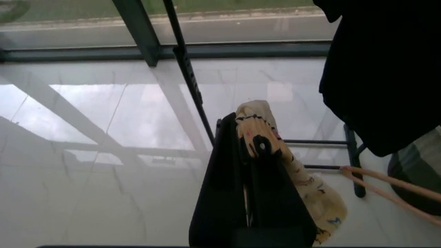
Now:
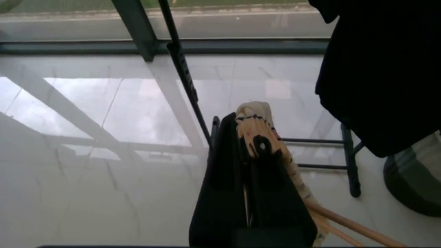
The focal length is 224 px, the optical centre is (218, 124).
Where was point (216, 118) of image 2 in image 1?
[219, 120]
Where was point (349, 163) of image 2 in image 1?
[353, 163]
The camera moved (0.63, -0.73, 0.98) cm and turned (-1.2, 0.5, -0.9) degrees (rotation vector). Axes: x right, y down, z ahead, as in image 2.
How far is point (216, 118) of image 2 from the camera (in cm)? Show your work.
In image 1: (219, 120)
Lens distortion: small
Corrected for the turn = (219, 120) rotated by (1.2, -0.5, 0.9) degrees = (217, 115)
Disparity in y = 115 - 118 = -3 px, too small to triangulate
Depth ~ 95.0 cm
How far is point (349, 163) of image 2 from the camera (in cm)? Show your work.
In image 1: (353, 163)
Lens distortion: small
Corrected for the turn = (353, 163) rotated by (1.2, -0.5, 0.9) degrees = (349, 160)
Disparity in y = 160 - 163 = -3 px, too small to triangulate
Depth ~ 88.9 cm
